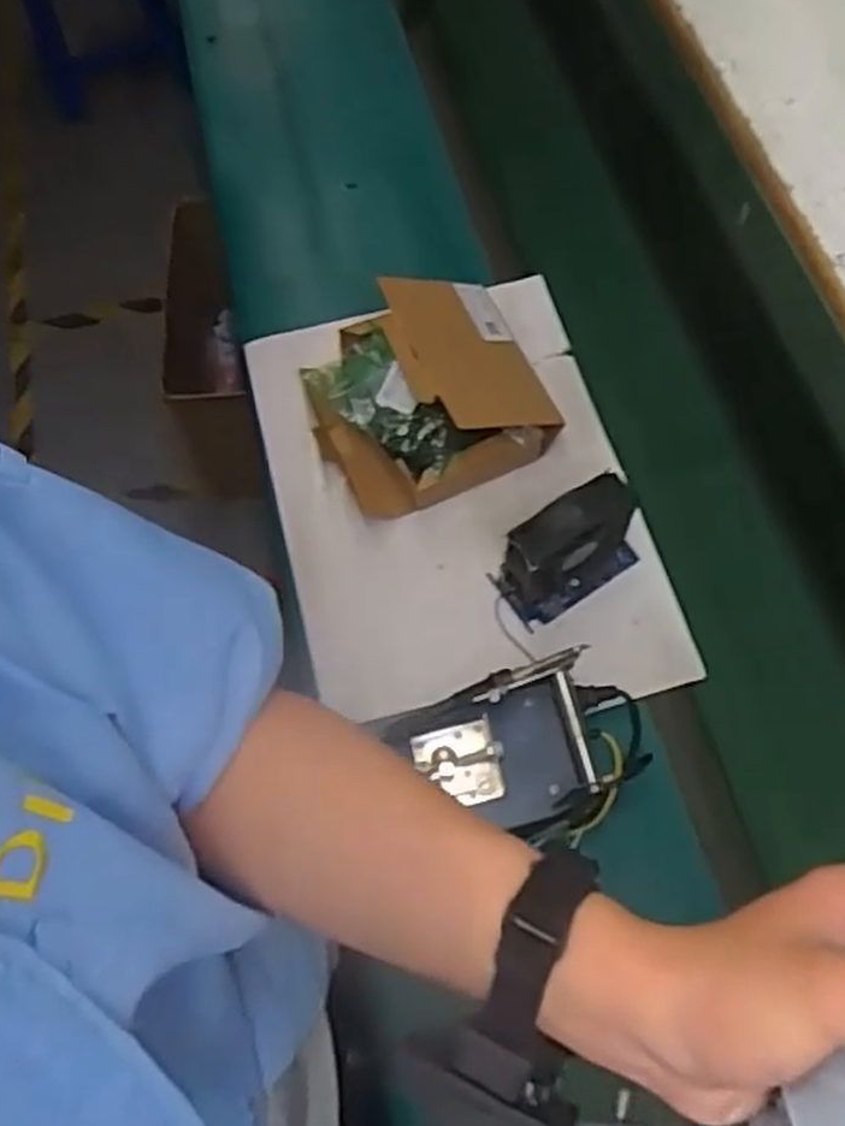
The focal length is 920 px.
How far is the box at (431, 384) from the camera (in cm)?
93.4
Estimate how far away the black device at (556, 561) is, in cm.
86.1
